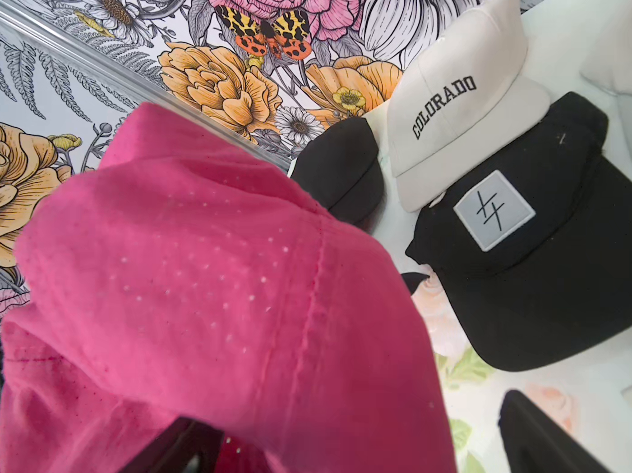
What is the distance that the fingertips are from the black cap at (560, 258)? Roughly is fine.
203 millimetres

